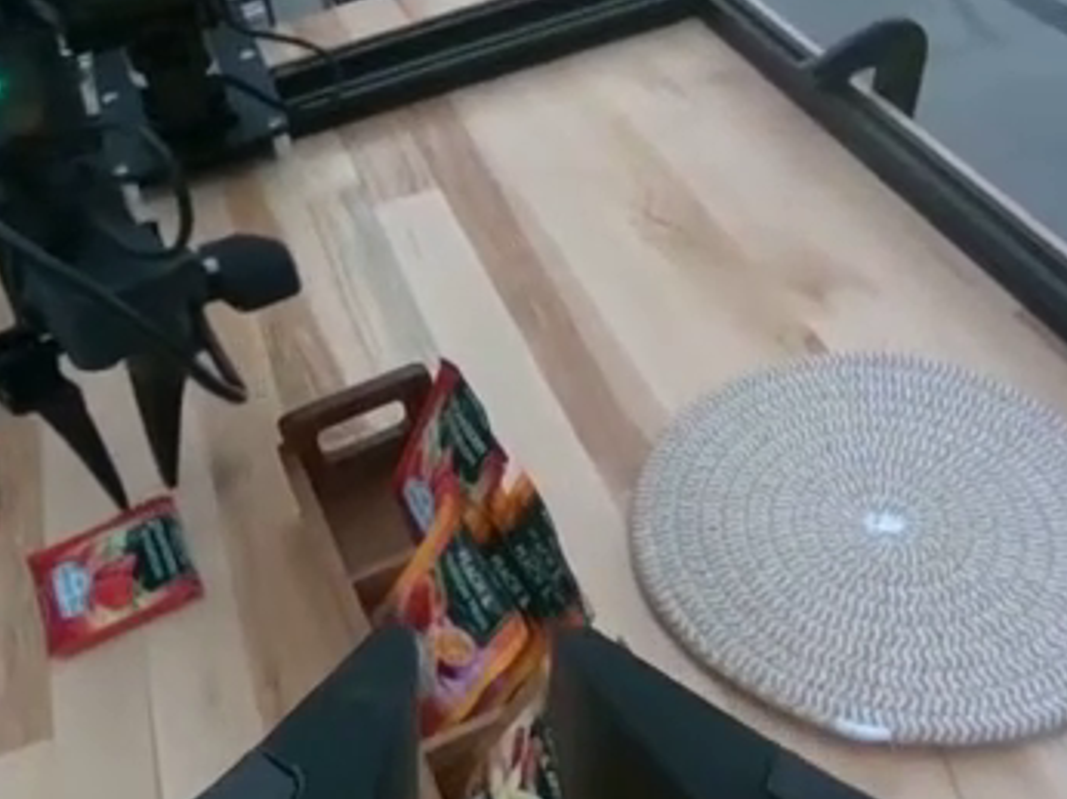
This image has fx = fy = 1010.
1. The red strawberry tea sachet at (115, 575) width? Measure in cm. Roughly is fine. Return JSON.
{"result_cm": 7}
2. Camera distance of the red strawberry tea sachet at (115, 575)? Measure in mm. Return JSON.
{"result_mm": 471}
